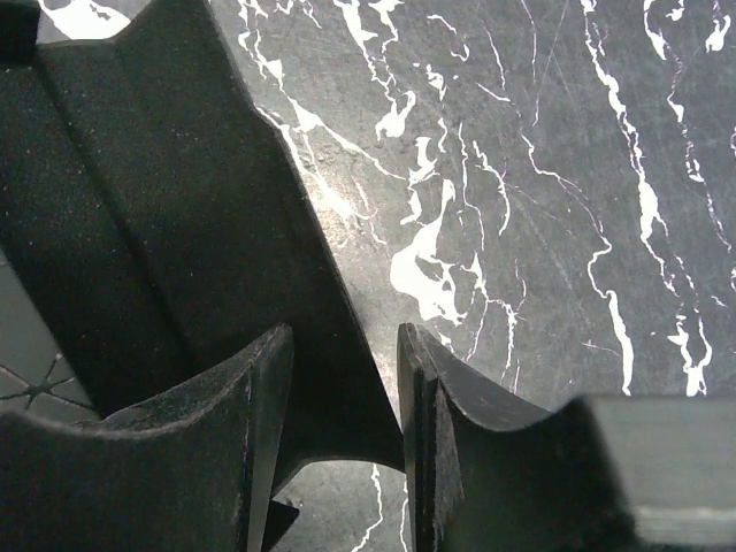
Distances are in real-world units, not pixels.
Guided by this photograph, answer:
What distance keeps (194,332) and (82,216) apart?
1.93 inches

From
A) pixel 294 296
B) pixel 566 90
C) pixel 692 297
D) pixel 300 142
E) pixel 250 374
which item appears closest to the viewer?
pixel 250 374

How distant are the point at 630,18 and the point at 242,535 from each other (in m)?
0.262

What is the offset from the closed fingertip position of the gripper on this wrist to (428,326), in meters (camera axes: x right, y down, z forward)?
(0.032, 0.002, 0.034)

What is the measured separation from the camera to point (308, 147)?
0.542ft

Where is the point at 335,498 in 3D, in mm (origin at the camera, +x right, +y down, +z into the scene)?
(-13, 84, 173)

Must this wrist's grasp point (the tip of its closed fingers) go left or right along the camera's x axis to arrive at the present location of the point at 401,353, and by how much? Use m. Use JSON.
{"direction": "right", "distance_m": 0.019}

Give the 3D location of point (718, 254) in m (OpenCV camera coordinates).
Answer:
(0.186, -0.014, 0.238)

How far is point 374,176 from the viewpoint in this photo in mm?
174

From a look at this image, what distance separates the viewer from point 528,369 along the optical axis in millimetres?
200

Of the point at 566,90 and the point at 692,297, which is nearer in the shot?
the point at 566,90

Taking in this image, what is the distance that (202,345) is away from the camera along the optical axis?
148 mm

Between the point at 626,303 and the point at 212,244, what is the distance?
0.627 ft

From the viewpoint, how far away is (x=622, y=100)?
0.213 metres

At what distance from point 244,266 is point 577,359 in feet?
0.515

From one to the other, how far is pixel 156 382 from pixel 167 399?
2.78 inches

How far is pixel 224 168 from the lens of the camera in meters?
0.136

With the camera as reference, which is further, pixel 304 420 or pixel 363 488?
pixel 363 488

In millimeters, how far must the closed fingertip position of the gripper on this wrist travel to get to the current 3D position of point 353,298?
25

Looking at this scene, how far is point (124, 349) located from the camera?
0.141m

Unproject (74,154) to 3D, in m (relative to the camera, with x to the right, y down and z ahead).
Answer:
(-0.090, -0.038, 0.136)

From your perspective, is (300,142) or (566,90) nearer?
(300,142)

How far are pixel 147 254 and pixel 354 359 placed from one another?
0.074 metres

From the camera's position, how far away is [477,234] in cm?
18.9

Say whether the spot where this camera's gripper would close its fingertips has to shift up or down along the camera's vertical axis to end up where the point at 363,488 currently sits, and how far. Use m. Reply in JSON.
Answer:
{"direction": "down", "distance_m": 0.065}

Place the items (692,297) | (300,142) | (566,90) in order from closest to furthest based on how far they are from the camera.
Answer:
(300,142), (566,90), (692,297)

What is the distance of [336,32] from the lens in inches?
6.58
